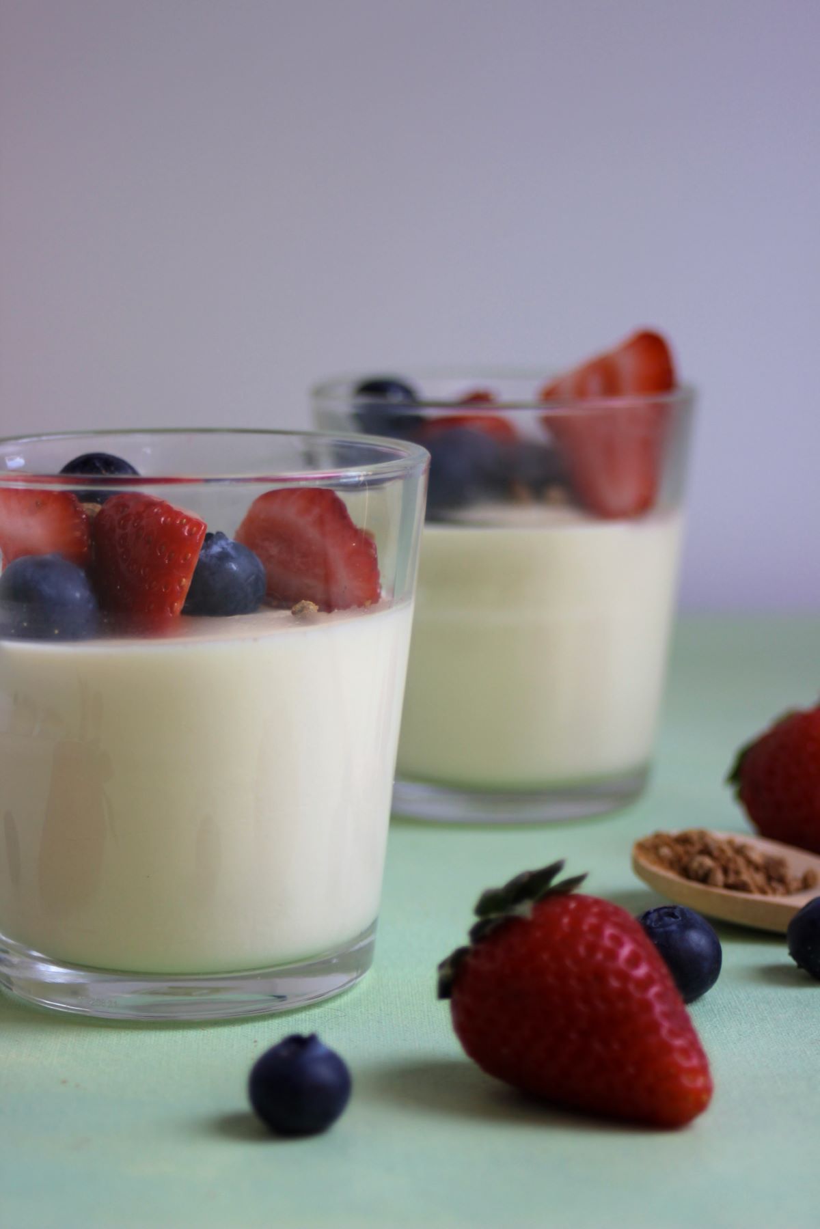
Estimate which is larger: the whole strawberry at 575,1004 or the creamy dessert in glass at 535,581.
creamy dessert in glass

Determine the physical width of the whole strawberry at 575,1004. Answer in centimetres. Round it. Digits only.
3

What's the actual width across the vanilla panna cotta at 538,647 in centimetres? Round it. Digits only.
7

How far back from the lens is the whole strawberry at 575,1004 in centimetres? Round it. Digits only.
33

Whats the length of the sliced strawberry at 620,430
Answer in centimetres. Round it. Digits only.
4

How far apart, point to point, are the creamy dessert in glass at 535,581 and the whole strawberry at 575,1004 in centimetres? Round it. Digits only.
13

Which is at less depth: the blueberry at 299,1087 or the creamy dessert in glass at 535,581?
blueberry

